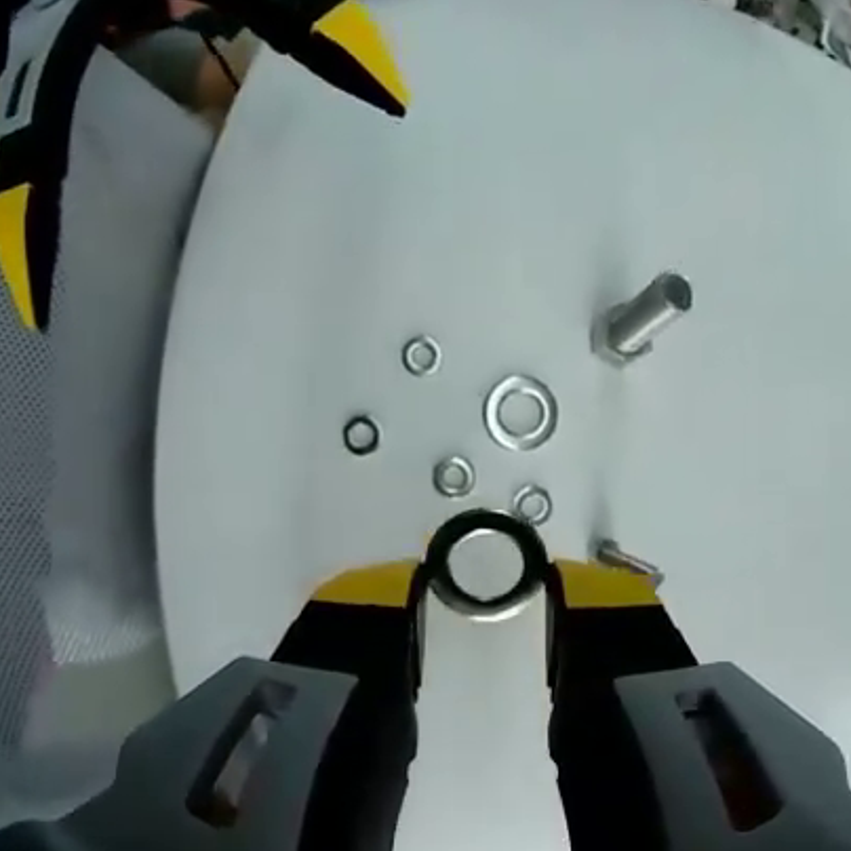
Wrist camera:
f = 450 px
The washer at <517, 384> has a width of 4 centimeters.
